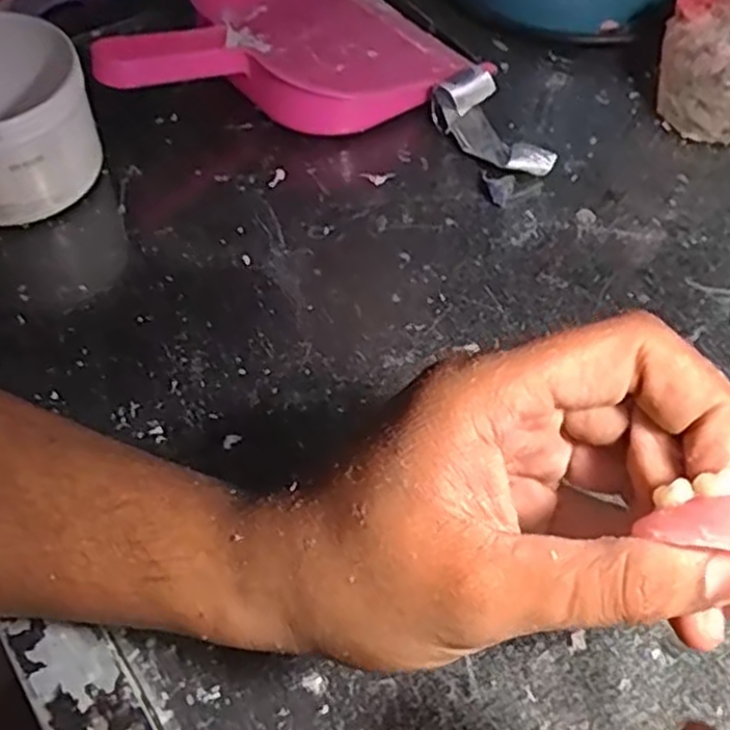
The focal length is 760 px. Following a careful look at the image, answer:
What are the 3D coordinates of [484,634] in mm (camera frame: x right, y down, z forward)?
(28, 63, 175)

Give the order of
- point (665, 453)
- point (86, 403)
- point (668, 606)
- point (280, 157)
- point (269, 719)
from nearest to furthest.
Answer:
point (668, 606), point (665, 453), point (269, 719), point (86, 403), point (280, 157)

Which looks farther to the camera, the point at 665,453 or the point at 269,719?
the point at 269,719

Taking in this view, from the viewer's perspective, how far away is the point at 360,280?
37.3 cm

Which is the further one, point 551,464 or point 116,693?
point 116,693

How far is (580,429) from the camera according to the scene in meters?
0.20

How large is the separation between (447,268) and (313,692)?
0.695ft

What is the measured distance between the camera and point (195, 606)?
21.0 centimetres

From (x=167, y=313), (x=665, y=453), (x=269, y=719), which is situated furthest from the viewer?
(x=167, y=313)

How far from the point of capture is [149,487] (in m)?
0.23

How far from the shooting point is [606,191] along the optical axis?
418 mm

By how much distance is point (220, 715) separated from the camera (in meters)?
0.26

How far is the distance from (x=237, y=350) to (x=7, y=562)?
0.15 m

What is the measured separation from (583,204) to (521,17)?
0.16 meters

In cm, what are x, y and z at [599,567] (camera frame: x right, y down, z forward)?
(5.2, 4.5, 16.9)

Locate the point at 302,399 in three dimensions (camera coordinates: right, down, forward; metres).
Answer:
(-0.028, 0.015, 0.333)

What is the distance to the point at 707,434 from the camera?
18.0cm

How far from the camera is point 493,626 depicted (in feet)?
0.57

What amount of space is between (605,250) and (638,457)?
0.719 feet

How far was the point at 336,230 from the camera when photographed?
0.39 m

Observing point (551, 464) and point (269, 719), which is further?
point (269, 719)

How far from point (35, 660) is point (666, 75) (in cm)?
42.6

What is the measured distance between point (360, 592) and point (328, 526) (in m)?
0.02
